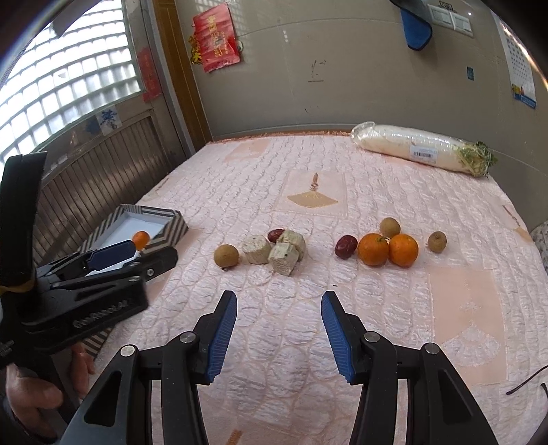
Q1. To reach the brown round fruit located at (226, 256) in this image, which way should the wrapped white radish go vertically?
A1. down

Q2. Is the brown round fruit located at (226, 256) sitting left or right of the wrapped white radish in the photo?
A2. left

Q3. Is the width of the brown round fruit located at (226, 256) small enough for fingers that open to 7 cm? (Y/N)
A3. Y

